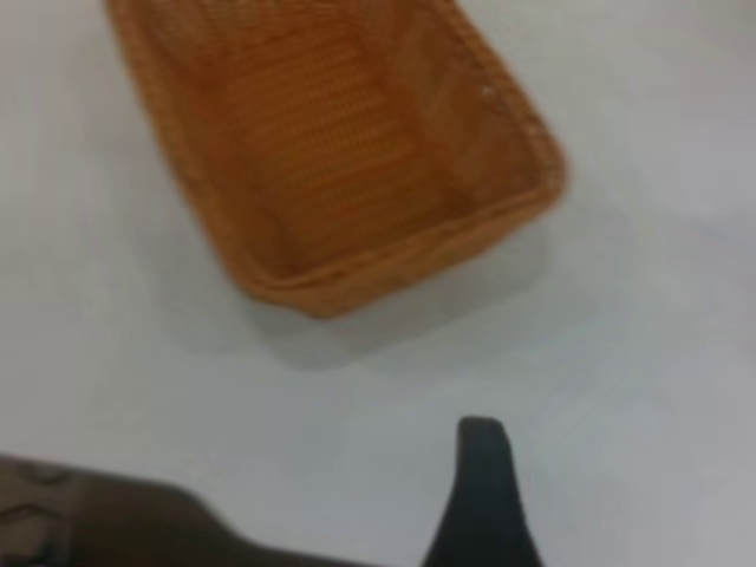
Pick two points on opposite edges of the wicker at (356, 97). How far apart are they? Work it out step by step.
Physical span ~ 19.7 cm
Edges: (181, 176), (483, 42)
Apparent span = sqrt((483 - 181)**2 + (176 - 42)**2) = 330 px
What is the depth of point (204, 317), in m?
0.452
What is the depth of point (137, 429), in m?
0.422
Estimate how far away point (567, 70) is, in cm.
53.6
